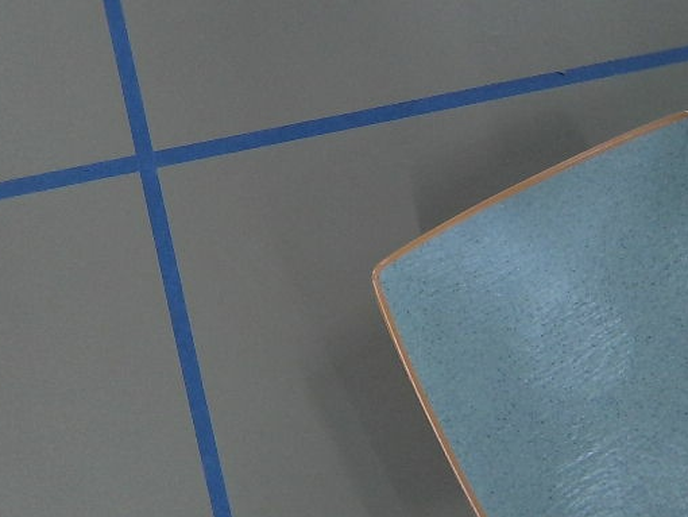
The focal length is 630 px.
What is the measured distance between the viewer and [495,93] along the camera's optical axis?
0.399 m

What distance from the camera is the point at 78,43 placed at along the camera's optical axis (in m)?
0.381

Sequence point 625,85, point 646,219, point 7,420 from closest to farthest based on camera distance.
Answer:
point 646,219 → point 7,420 → point 625,85

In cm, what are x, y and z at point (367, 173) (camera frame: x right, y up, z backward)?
(1.5, 5.3, -39.2)

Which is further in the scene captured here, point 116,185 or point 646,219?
point 116,185

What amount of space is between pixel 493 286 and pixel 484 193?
3.24 inches

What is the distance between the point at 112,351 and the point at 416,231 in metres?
0.196

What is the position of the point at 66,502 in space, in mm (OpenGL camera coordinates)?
(-161, -142, -374)

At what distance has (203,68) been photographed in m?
0.386

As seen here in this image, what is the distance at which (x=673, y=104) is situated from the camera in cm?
40.8

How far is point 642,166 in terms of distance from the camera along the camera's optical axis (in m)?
0.343

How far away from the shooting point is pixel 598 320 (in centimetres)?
34.3

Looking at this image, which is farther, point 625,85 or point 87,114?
point 625,85

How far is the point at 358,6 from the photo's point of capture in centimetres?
39.4

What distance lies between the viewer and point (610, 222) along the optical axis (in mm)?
344

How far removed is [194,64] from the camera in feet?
1.265

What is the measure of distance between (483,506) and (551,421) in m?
0.058

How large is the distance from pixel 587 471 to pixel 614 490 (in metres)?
0.017

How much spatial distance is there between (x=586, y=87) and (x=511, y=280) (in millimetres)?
156

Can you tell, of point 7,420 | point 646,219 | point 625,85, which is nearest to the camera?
point 646,219

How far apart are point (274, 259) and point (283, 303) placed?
2.7cm

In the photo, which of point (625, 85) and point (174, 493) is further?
point (625, 85)

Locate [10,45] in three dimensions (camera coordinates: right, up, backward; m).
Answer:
(-0.200, 0.128, -0.378)
